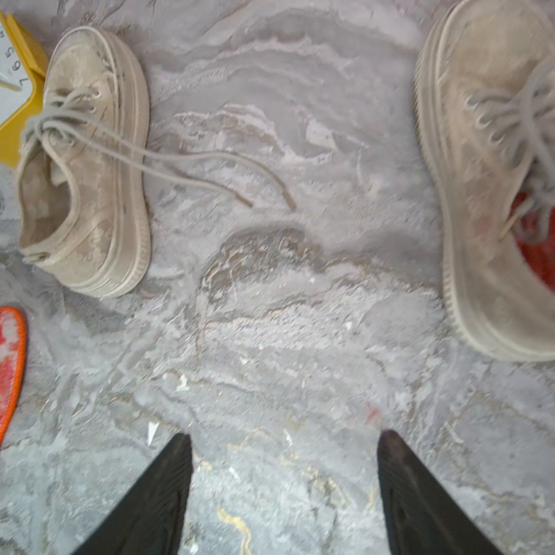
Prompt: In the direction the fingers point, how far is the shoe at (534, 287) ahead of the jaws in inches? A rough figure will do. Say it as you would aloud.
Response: Three inches

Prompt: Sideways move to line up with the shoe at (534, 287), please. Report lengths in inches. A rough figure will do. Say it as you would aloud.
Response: Five inches to the right

